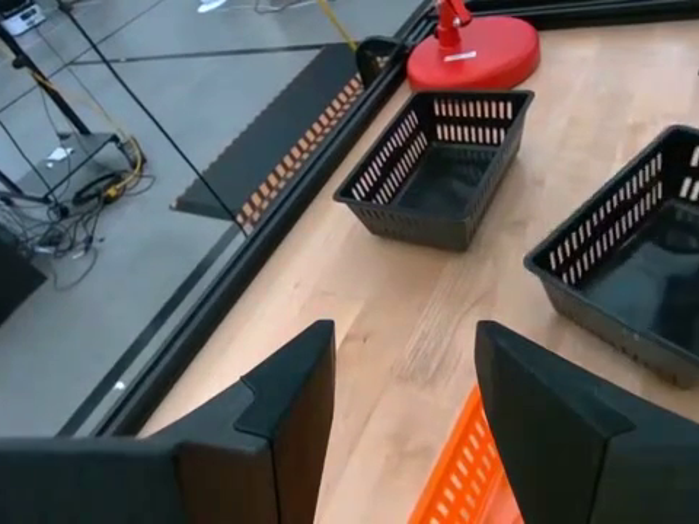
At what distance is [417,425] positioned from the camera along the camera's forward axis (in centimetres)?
29.0

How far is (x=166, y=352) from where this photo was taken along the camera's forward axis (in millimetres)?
382

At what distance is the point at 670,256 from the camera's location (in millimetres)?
306

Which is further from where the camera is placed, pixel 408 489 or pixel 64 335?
pixel 64 335

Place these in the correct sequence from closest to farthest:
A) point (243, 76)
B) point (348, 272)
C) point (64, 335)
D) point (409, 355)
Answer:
point (409, 355) < point (348, 272) < point (64, 335) < point (243, 76)

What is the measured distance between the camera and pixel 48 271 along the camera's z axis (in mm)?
2121

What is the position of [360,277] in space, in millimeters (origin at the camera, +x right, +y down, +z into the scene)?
(9, 13, 385)

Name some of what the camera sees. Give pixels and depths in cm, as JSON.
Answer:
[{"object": "orange wall", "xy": [459, 469], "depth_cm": 22.3}]

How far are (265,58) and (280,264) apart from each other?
2.786 meters

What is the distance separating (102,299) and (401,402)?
1841mm

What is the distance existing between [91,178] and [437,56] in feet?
8.056

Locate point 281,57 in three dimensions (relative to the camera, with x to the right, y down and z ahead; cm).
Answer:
(-40.1, -121.9, 282.8)

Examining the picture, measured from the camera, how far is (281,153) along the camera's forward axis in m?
2.072

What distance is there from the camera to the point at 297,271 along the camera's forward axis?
1.359 feet

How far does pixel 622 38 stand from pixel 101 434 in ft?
2.000

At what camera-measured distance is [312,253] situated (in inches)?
16.64

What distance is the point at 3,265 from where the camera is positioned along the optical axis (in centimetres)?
192.7

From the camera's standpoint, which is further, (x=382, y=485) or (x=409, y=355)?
(x=409, y=355)
